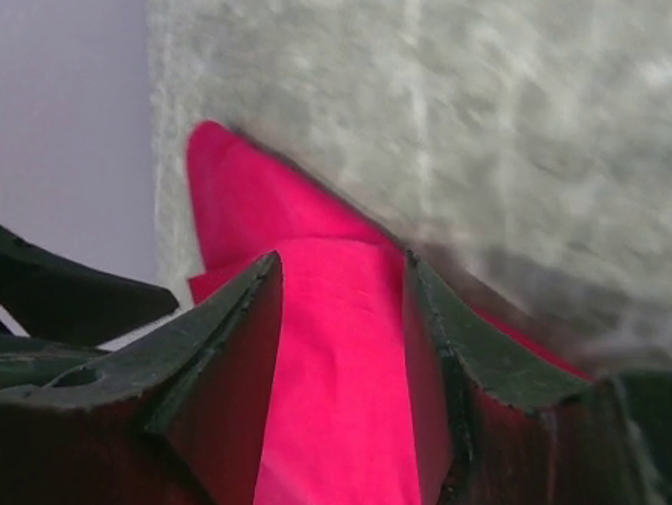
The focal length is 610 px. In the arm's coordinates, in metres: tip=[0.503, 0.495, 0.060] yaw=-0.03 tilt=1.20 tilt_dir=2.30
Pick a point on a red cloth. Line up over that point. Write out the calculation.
Red cloth: at (338, 482)
Where the gripper would land: (450, 255)
Offset right in the picture ≈ -0.039 m
Offset up in the picture ≈ -0.085 m
Picture right, in the arm's axes = (cos(yaw), sin(yaw)) = (cos(-0.03), sin(-0.03)) = (1.000, -0.030)
Picture up, in the arm's axes = (-sin(yaw), cos(yaw)) = (0.030, 1.000)
Move = offset right × picture right + offset up × picture up = -0.039 × (1.000, -0.030) + (-0.085) × (0.030, 1.000) = (-0.042, -0.084) m
New position = tip + move = (0.503, 0.495) + (-0.042, -0.084) = (0.461, 0.411) m
Length of the move = √((-0.042)² + (-0.084)²) = 0.094 m
Lined up already (within 0.02 m)? 0.094 ≥ 0.02, so no
